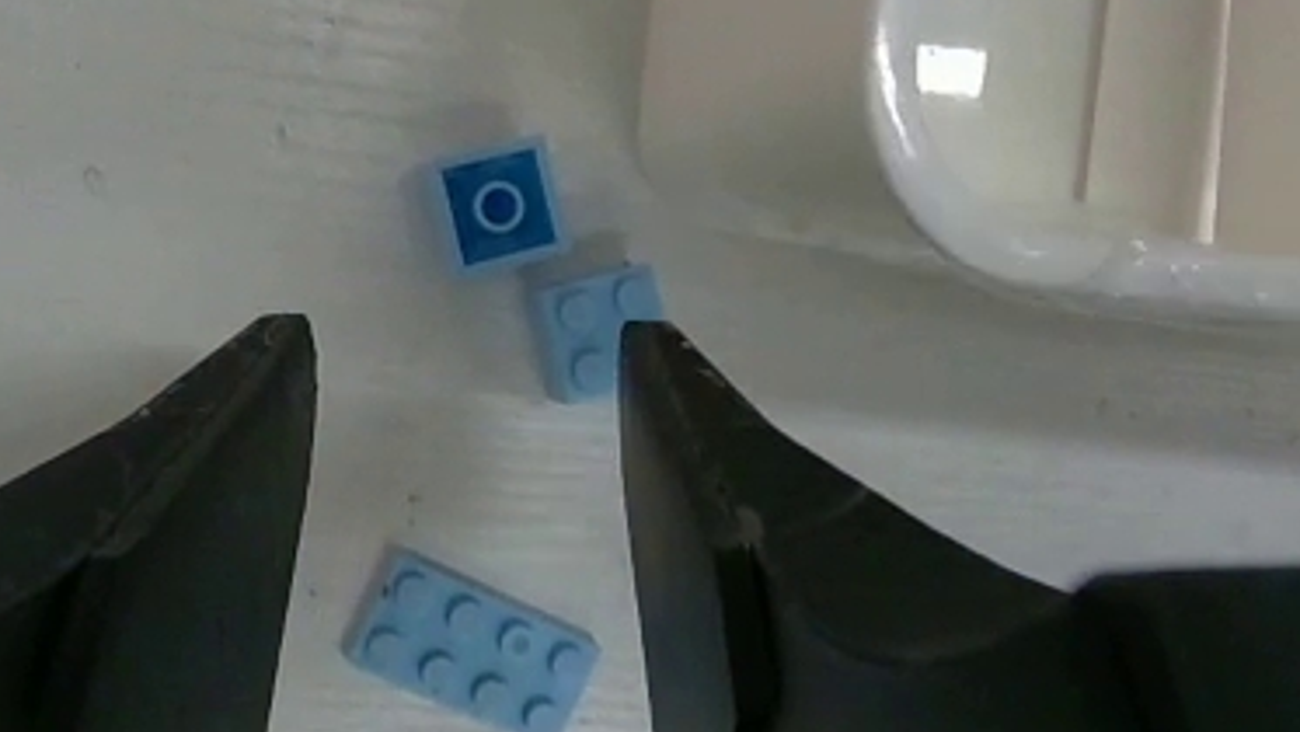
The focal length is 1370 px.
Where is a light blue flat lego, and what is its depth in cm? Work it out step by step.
Position in the image: (468, 646)
Edge pixels: (363, 599), (581, 701)
Span in the image = sqrt((581 - 363)^2 + (701 - 599)^2) = 241 px
Actual span ≈ 3.4 cm
Distance from the camera = focal length * actual span / span in the image = 1370 * 3.4 / 241 = 19.3 cm
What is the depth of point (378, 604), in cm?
18.1
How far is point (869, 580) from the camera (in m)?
0.077
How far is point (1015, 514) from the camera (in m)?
0.208
